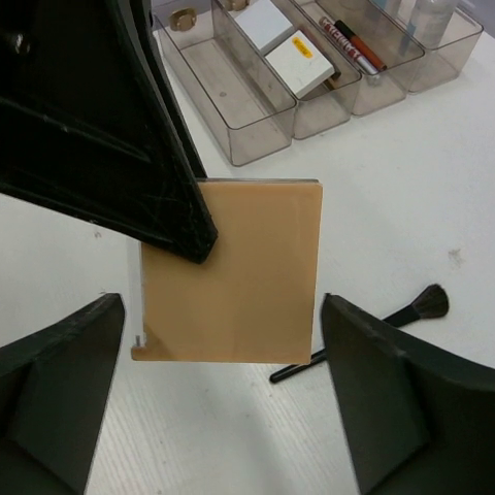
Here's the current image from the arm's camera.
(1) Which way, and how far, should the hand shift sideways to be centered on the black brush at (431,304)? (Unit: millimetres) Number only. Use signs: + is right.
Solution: 184
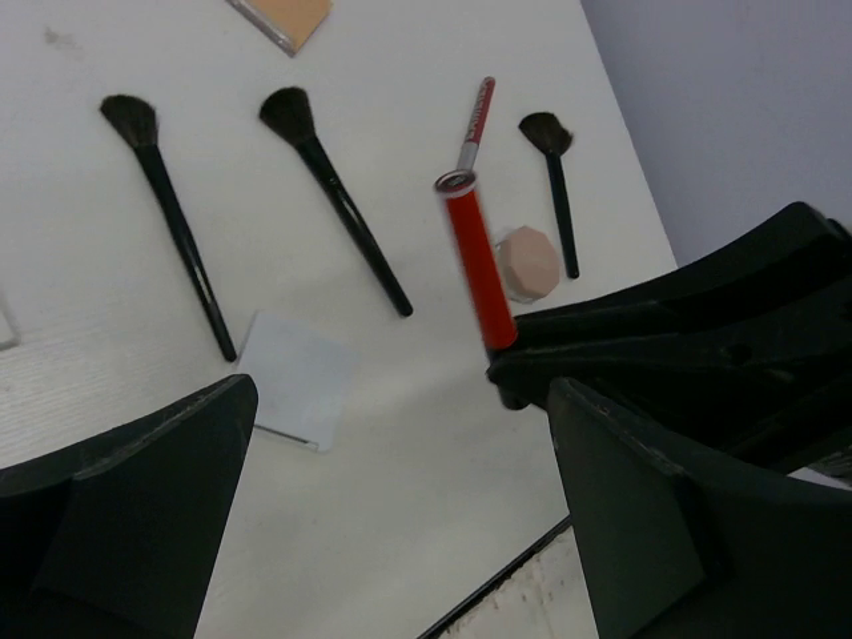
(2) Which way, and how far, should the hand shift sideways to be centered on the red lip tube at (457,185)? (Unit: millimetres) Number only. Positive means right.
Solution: 16
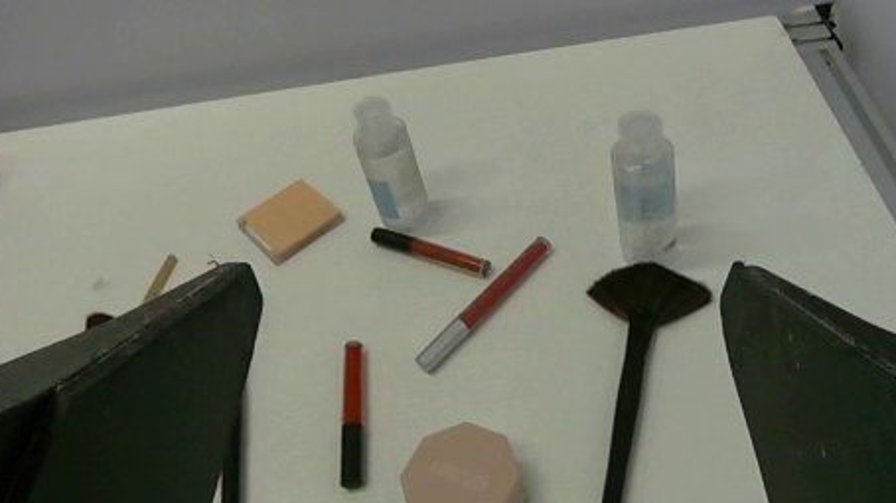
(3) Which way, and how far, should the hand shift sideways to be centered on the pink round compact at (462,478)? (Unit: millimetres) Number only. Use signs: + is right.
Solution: -12
